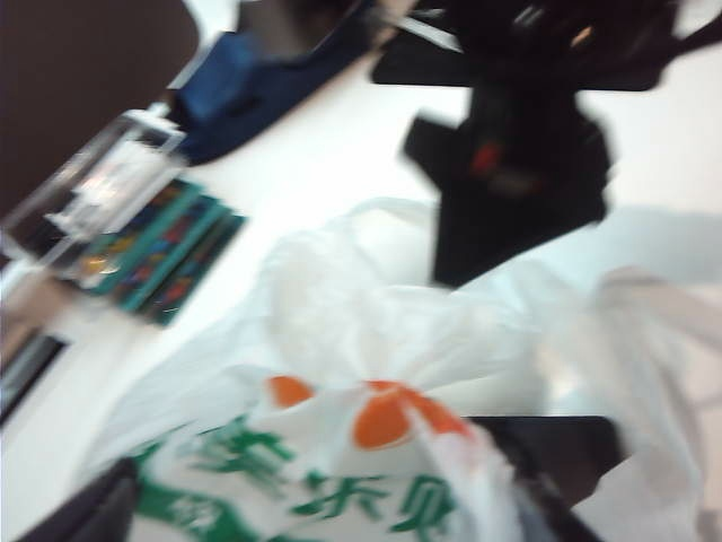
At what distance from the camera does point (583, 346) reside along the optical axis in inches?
12.53

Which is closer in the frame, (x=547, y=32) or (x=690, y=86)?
(x=547, y=32)

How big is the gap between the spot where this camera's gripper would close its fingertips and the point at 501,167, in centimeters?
9.4

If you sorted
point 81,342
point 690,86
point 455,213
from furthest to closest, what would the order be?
point 81,342
point 690,86
point 455,213

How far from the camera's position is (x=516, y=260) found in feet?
1.211

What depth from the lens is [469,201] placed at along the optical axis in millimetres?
170

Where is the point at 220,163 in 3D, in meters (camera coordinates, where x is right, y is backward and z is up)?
(-0.164, -0.559, 0.119)

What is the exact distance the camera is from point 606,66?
15.9 cm

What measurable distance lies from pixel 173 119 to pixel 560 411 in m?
0.493

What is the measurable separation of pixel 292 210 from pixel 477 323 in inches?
9.81

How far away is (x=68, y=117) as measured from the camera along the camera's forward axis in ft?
1.798

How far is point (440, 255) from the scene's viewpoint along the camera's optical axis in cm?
19.9

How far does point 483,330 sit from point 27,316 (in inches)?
18.43

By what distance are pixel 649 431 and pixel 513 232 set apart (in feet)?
0.592

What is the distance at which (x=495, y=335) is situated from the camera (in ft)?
0.965

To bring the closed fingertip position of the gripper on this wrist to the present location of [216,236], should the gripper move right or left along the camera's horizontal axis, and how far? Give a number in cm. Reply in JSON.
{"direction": "left", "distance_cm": 13.4}

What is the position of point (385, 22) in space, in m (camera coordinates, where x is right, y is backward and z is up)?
(0.017, -0.606, 0.295)

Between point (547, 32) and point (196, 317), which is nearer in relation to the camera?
point (547, 32)

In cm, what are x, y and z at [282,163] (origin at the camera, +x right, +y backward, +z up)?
(-9.0, -52.3, 11.2)

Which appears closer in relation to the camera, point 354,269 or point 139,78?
point 354,269

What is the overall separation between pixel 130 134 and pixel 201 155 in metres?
0.080

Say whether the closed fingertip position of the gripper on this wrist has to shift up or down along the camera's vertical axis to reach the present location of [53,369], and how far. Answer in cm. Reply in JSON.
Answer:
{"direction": "down", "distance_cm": 4.9}

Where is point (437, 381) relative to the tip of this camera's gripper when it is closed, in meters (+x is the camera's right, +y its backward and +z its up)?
(0.043, -0.162, -0.017)

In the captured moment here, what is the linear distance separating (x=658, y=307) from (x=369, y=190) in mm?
247

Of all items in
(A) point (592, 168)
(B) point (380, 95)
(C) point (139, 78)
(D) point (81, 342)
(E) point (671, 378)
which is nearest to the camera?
(A) point (592, 168)

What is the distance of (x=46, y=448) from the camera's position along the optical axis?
1.353ft

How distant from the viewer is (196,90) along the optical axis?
0.552 metres
